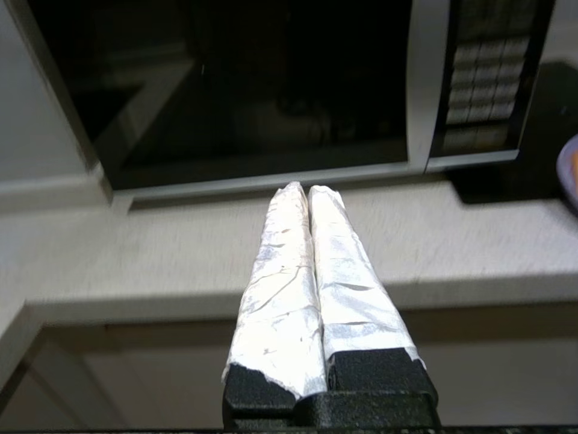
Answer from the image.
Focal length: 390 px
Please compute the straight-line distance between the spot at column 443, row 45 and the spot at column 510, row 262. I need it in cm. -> about 21.2 centimeters
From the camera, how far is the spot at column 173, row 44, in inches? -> about 15.9 inches
